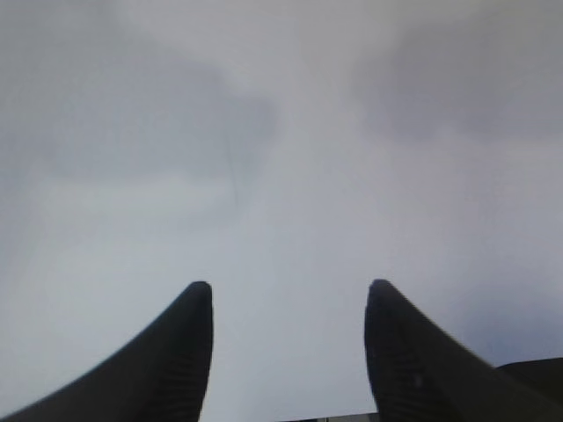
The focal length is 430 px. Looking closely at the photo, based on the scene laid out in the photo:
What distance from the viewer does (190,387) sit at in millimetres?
96

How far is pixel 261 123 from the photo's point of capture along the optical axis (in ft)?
0.817

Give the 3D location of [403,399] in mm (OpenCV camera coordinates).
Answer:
(25, 42, 90)

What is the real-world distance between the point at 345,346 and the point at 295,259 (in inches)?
2.56

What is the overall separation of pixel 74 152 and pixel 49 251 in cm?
6.1

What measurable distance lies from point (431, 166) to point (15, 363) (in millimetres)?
279

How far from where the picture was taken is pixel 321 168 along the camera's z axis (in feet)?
0.834

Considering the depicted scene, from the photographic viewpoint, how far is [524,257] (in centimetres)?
26.7

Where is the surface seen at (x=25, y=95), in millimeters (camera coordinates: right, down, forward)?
(-142, -56, 243)

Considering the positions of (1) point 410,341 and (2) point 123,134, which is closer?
(1) point 410,341

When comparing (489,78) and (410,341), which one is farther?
(489,78)

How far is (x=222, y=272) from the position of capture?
10.34 inches

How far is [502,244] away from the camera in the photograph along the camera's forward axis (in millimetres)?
265

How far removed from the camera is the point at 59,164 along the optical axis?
0.818ft

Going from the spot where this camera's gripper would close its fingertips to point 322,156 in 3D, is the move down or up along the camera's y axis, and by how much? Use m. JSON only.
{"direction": "up", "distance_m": 0.055}

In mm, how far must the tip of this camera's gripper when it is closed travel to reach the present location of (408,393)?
42

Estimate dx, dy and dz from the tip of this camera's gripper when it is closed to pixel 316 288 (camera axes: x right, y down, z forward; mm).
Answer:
(19, 25, 145)

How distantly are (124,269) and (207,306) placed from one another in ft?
0.559

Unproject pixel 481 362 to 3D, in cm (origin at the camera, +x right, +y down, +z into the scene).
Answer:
(3.6, 3.0, 8.0)

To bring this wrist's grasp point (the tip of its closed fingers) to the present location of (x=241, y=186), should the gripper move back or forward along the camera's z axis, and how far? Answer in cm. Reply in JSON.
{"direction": "forward", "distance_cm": 13.4}

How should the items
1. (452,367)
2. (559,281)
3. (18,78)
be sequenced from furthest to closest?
(559,281), (18,78), (452,367)

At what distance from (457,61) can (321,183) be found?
103 millimetres

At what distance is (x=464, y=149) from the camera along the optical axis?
25.5 centimetres

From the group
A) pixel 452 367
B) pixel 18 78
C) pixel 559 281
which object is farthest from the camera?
pixel 559 281

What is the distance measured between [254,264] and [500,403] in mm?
203

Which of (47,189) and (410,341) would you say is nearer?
(410,341)

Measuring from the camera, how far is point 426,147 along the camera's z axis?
0.833ft
